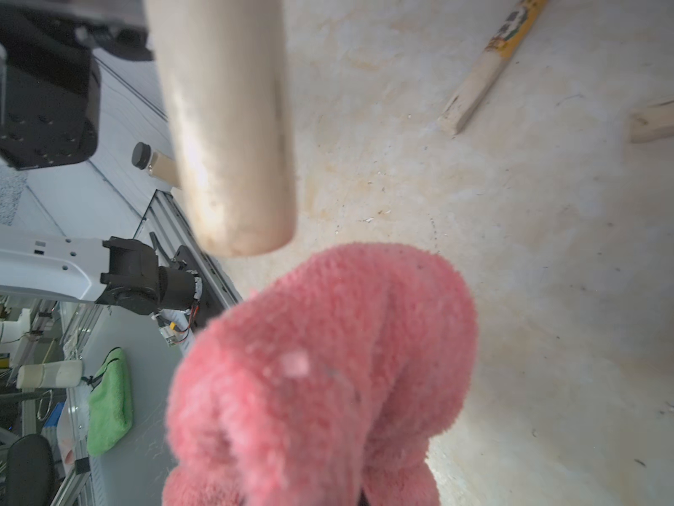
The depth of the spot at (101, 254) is 30.9 cm.
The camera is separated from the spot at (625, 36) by 24.8 cm.
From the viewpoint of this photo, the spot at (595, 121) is 24.5 cm away.
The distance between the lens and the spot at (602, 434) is 20.3 cm.
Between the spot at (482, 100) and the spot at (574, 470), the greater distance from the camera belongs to the spot at (482, 100).
